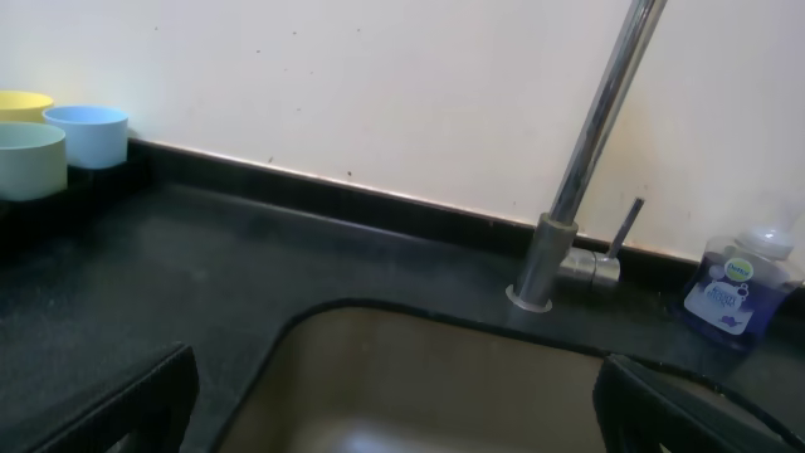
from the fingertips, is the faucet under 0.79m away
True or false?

true

